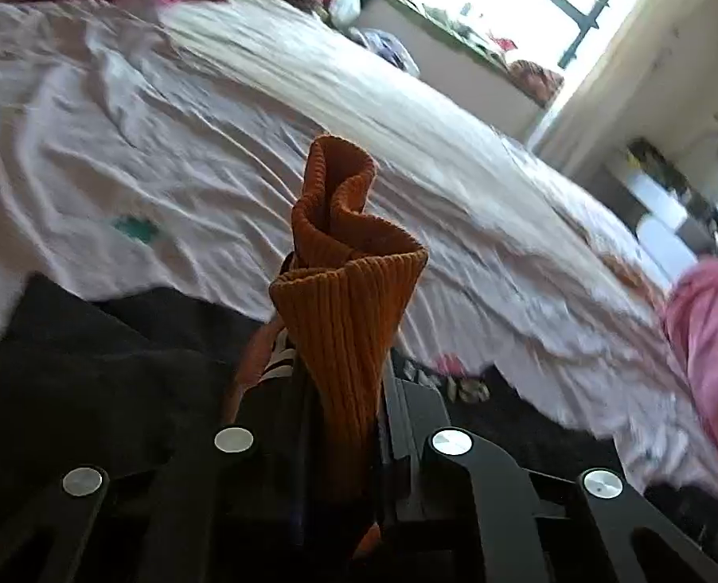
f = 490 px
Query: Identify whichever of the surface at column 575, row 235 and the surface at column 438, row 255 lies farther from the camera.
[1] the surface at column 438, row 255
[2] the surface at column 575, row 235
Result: [2]
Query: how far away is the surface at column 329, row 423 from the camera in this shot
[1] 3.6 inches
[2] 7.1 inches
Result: [1]
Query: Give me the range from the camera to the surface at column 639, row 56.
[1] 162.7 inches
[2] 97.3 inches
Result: [2]
